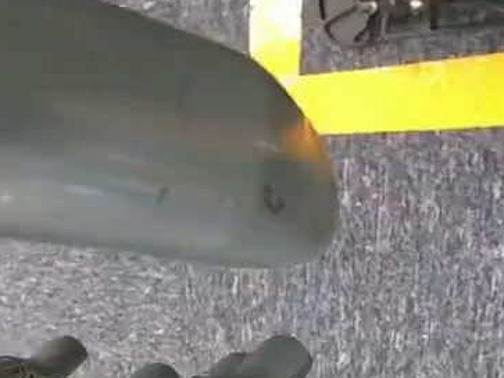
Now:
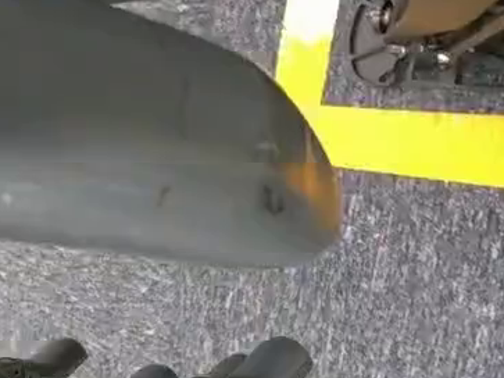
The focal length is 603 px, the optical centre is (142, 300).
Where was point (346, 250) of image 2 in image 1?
[346, 216]
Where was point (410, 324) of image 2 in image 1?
[422, 278]
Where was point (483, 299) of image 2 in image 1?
[492, 241]
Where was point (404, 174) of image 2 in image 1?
[393, 130]
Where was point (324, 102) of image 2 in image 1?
[302, 72]
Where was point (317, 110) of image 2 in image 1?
[296, 81]
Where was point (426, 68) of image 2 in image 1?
[400, 21]
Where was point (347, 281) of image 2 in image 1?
[352, 246]
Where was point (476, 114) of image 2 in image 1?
[457, 58]
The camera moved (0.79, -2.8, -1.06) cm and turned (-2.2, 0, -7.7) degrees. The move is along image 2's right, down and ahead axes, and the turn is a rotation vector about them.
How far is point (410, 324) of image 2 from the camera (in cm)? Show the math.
In image 1: (422, 278)
Lens distortion: small
With the camera's turn undone = (422, 278) rotated by (2.2, 0, 7.7) degrees = (424, 293)
Parallax in y = 293 - 324 = -31 px
Pixels from centre = 293 - 300 = -7 px
Depth = (focal length · move down - pixels from centre · move ahead) / parallax = (603 · (-2.8) - (-7) · (-1.06)) / (-31) = (-1688.4 - 7.42) / (-31) = -1695.82 / (-31) = 54.7 cm
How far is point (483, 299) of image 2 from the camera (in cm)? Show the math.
In image 1: (492, 241)
Lens distortion: small
With the camera's turn undone = (492, 241) rotated by (2.2, 0, 7.7) degrees = (499, 265)
Parallax in y = 265 - 299 = -34 px
Pixels from centre = 265 - 300 = -35 px
Depth = (focal length · move down - pixels from centre · move ahead) / parallax = (603 · (-2.8) - (-35) · (-1.06)) / (-34) = (-1688.4 - 37.1) / (-34) = -1725.5 / (-34) = 50.8 cm
